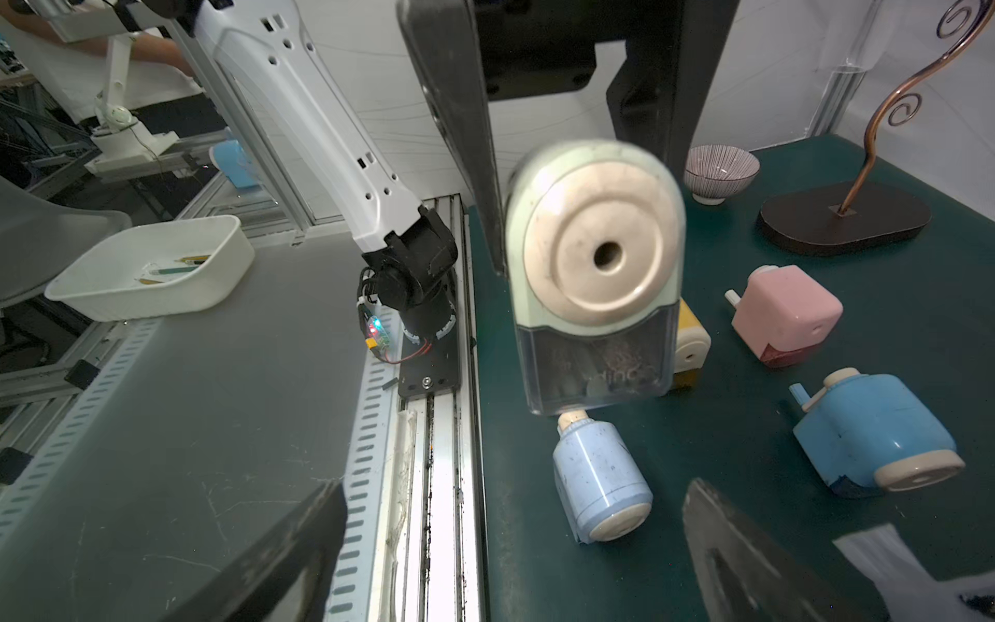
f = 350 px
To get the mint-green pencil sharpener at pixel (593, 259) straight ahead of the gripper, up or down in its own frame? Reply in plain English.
In the gripper frame, pointing straight at the mint-green pencil sharpener at pixel (593, 259) requires the gripper to move up.
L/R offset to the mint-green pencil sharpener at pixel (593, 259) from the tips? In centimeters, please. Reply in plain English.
With respect to the gripper tips, the lateral displacement of the mint-green pencil sharpener at pixel (593, 259) is 2.1 cm to the right.
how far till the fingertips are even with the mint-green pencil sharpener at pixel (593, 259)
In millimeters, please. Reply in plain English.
The approach depth from the fingertips to the mint-green pencil sharpener at pixel (593, 259) is about 26 mm.
